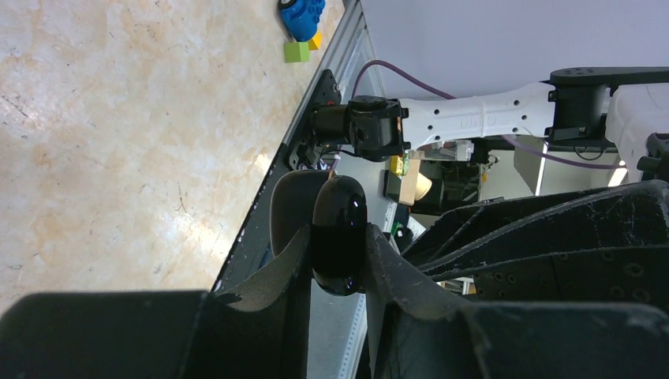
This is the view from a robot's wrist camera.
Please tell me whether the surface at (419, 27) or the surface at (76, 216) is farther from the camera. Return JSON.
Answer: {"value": "surface at (419, 27)"}
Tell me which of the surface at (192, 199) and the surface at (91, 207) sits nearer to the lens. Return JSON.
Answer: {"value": "surface at (91, 207)"}
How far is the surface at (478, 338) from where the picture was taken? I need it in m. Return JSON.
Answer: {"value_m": 0.034}
